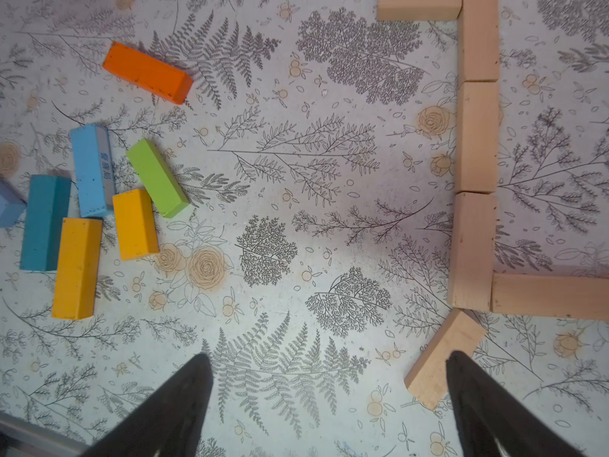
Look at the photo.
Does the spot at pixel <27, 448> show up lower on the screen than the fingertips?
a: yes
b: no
a
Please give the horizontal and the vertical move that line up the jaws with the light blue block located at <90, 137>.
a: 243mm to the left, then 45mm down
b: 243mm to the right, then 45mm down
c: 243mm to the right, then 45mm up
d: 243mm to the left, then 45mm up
d
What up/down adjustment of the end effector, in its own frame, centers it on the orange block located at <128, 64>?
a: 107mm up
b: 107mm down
a
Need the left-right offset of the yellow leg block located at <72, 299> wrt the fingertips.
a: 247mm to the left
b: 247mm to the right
a
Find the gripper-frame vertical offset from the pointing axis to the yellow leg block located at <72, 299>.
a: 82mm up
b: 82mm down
b
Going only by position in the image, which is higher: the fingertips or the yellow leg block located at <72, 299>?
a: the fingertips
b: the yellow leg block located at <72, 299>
b
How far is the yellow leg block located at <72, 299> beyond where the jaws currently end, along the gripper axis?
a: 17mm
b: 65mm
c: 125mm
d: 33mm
c
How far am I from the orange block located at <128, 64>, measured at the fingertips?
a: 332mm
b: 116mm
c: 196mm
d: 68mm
a
